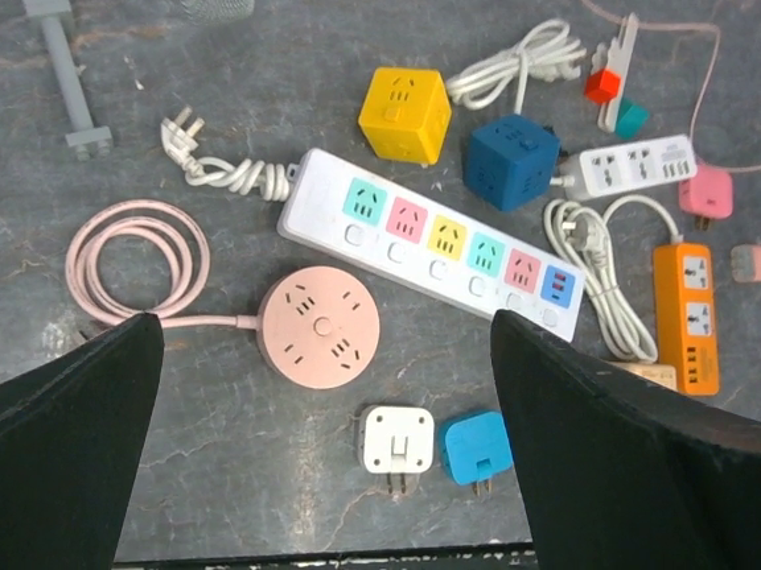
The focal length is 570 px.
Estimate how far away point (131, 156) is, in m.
0.468
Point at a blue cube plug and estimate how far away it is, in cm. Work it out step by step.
Location: (514, 148)
Edges: (470, 139), (548, 183)
Apparent size = √((548 − 470)² + (183 − 139)²) = 90 px
Real size ≈ 8.5 cm
Distance from the camera = focal length × real size / apparent size = 570 × 8.5 / 90 = 53.8 cm
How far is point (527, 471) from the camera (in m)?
0.122
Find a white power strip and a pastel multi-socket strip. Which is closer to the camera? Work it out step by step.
White power strip: at (624, 168), depth ≈ 59.2 cm
Pastel multi-socket strip: at (356, 217), depth ≈ 48.9 cm
Depths: 48.9 < 59.2
Answer: pastel multi-socket strip
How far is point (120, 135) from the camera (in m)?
0.467
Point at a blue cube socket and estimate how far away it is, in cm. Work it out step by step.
Location: (476, 438)
Edges: (465, 416), (484, 479)
Apparent size = √((484 − 465)² + (479 − 416)²) = 66 px
Real size ≈ 6.0 cm
Distance from the camera = focal length × real size / apparent size = 570 × 6.0 / 66 = 51.8 cm
